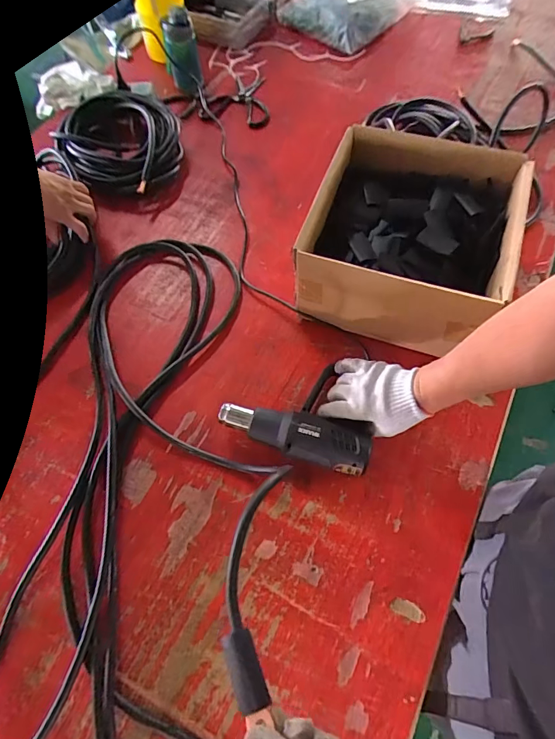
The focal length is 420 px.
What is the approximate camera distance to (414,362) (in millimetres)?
758

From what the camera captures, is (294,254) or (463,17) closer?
(294,254)

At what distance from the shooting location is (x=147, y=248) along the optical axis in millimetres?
816

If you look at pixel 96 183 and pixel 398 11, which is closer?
pixel 96 183

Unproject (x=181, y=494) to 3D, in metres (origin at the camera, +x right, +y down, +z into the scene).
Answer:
(-0.147, 0.192, 0.649)

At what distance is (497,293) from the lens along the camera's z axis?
59.9 cm

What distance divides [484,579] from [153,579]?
43.6 centimetres

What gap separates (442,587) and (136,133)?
1.04 metres

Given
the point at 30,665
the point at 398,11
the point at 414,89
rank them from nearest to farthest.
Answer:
the point at 30,665 → the point at 414,89 → the point at 398,11

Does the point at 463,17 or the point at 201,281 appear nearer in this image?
the point at 201,281

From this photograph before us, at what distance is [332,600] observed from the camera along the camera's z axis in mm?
585

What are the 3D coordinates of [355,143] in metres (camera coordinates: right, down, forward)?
(0.132, -0.384, 0.719)

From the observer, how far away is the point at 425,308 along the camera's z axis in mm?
631

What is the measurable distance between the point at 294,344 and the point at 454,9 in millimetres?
1027

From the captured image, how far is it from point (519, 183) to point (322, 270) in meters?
0.37

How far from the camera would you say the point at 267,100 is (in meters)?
0.98

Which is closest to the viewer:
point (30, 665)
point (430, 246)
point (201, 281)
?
point (30, 665)

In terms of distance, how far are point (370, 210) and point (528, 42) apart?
2.800 feet

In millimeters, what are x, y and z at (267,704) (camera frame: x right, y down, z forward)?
(-10, 321, 404)

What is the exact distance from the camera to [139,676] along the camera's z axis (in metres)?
0.55

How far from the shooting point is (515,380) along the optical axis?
18.79 inches

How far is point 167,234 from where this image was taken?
2.918 feet

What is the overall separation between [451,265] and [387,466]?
0.35 meters
